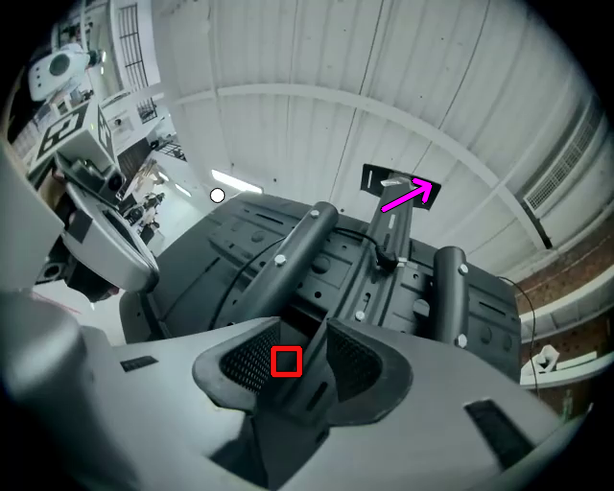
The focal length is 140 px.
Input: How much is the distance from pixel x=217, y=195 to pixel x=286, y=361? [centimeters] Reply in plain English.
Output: It's about 420 centimetres.
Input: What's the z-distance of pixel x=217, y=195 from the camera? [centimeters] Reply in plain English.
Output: It's about 339 centimetres away.
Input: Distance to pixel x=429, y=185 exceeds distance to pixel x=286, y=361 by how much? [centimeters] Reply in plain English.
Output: 17 centimetres more distance.
